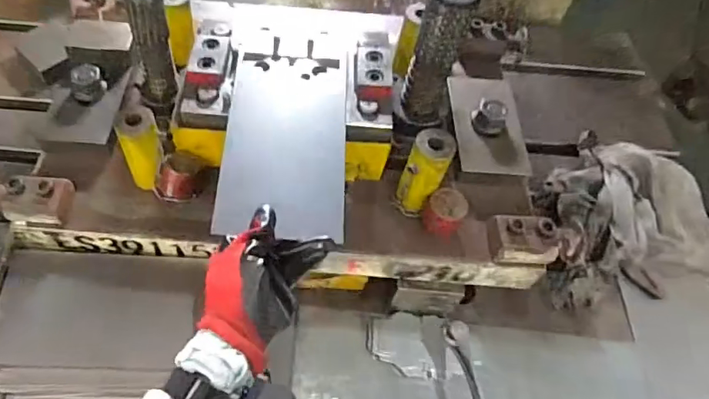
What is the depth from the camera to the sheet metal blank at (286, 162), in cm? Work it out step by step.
Opposite edges: (283, 57), (283, 237)
True span across the view ~ 18.2 cm
Span in the image = 237 - 57 = 180 px
Focal length ~ 510 px
Distance = focal length * true span / span in the image = 510 * 18.2 / 180 = 51.6 cm
